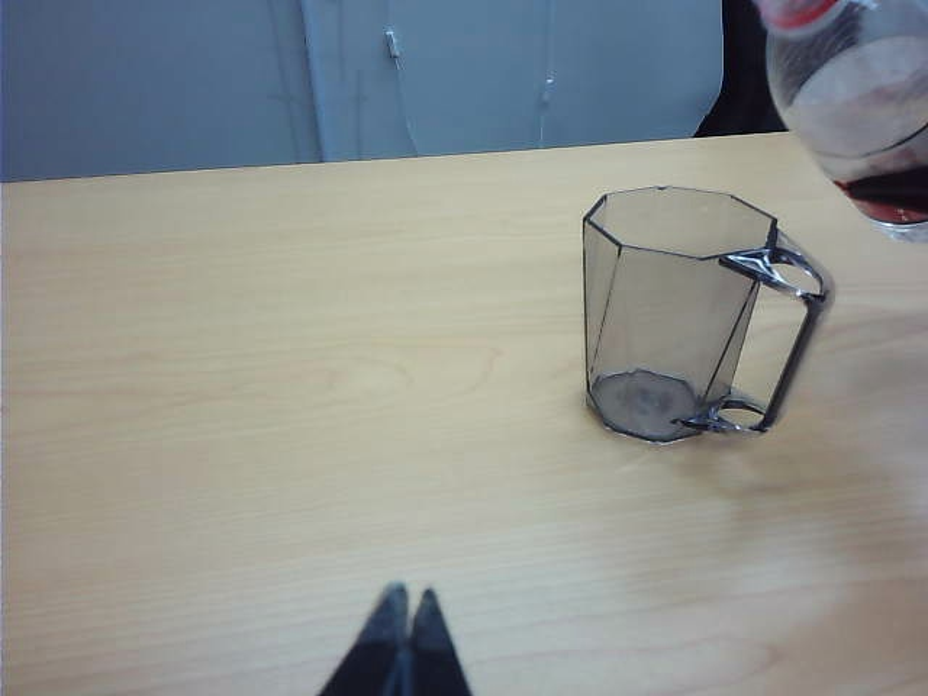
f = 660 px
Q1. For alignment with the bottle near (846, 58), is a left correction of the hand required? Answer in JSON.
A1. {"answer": false}

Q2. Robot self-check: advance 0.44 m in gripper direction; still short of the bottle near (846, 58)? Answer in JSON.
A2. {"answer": false}

